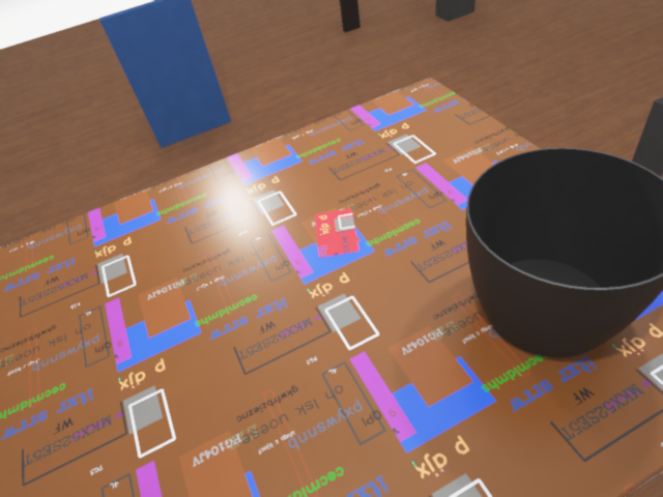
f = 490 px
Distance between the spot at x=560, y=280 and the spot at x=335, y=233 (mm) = 290 mm
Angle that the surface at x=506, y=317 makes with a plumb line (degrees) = 11°
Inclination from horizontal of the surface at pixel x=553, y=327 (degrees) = 81°
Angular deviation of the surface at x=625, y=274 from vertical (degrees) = 15°
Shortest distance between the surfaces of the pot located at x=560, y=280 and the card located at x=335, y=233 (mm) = 160 mm
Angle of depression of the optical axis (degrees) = 46°
